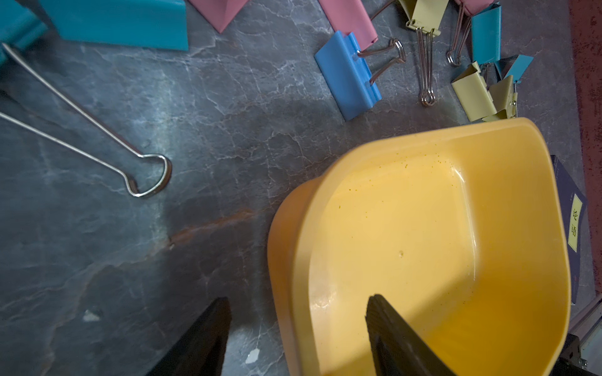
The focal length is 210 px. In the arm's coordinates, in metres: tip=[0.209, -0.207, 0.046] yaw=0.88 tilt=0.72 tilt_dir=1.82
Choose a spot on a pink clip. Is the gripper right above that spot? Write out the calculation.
Pink clip: at (343, 21)
Where the gripper would land: (270, 280)
Error right in the picture ≈ 0.050 m
Error up in the picture ≈ 0.170 m
Picture right, in the arm's axes = (cos(yaw), sin(yaw)) = (cos(0.88), sin(0.88)) = (0.637, 0.771)
Picture up, in the arm's axes = (-sin(yaw), cos(yaw)) = (-0.771, 0.637)
Move = error right × picture right + error up × picture up = 0.050 × (0.637, 0.771) + 0.170 × (-0.771, 0.637) = (-0.099, 0.147) m
New position = tip + move = (0.209, -0.207) + (-0.099, 0.147) = (0.110, -0.060) m
Length of the move = √((-0.099)² + 0.147²) = 0.177 m
Lined up (within 0.02 m)? 0.177 ≥ 0.02, so no
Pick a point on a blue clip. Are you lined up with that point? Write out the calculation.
Blue clip: at (341, 63)
Where the gripper would land: (270, 280)
Error right in the picture ≈ 0.040 m
Error up in the picture ≈ 0.130 m
Picture right, in the arm's axes = (cos(yaw), sin(yaw)) = (cos(0.88), sin(0.88)) = (0.637, 0.771)
Picture up, in the arm's axes = (-sin(yaw), cos(yaw)) = (-0.771, 0.637)
Move = error right × picture right + error up × picture up = 0.040 × (0.637, 0.771) + 0.130 × (-0.771, 0.637) = (-0.075, 0.114) m
New position = tip + move = (0.209, -0.207) + (-0.075, 0.114) = (0.134, -0.093) m
Length of the move = √((-0.075)² + 0.114²) = 0.136 m
Lined up (within 0.02 m)? 0.136 ≥ 0.02, so no
